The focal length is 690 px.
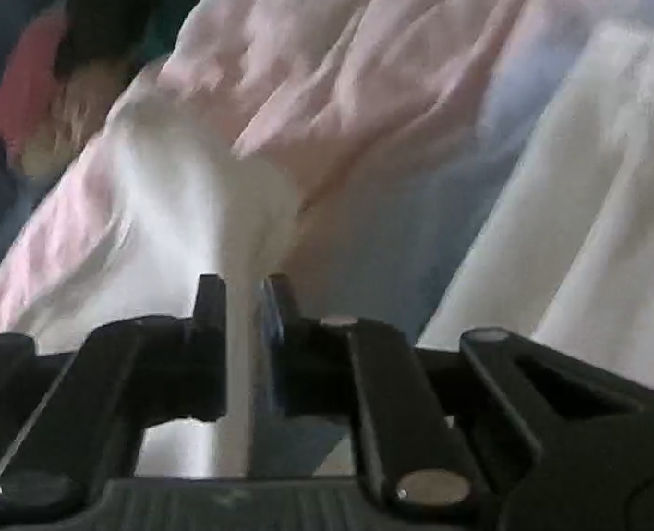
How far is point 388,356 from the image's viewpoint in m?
0.091

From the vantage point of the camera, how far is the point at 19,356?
8.5 centimetres

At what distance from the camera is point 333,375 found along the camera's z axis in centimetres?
9.9

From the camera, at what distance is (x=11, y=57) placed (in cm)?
131.1

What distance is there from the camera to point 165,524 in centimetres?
5.6

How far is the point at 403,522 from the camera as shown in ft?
0.194

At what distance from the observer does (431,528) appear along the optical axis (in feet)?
0.190
